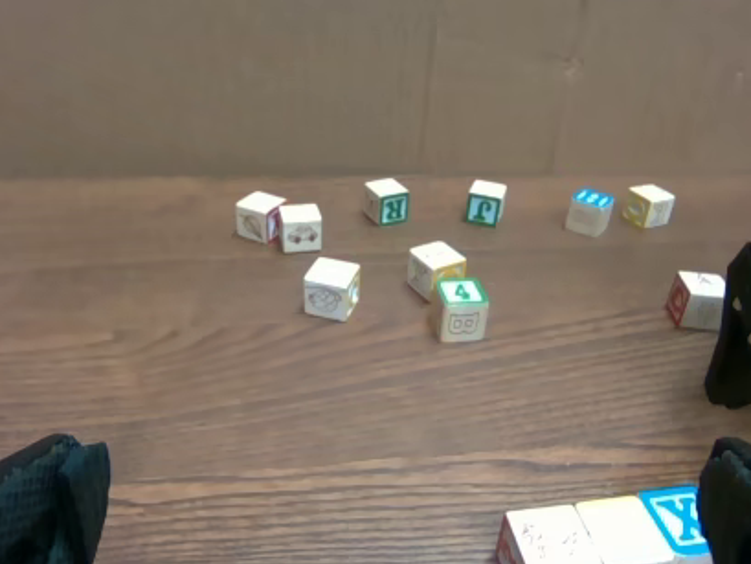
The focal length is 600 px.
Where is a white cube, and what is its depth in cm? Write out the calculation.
Position in the image: (335, 276)
Opposite edges: (303, 283), (359, 294)
Size in pixels = sqrt((359 - 303)^2 + (294 - 283)^2) = 57 px
Physical size: about 3.8 cm
Depth = focal length * physical size / size in pixels = 600 * 3.8 / 57 = 40.0 cm
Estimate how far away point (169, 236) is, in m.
0.495
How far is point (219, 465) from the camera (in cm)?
29.7
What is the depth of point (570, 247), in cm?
51.5
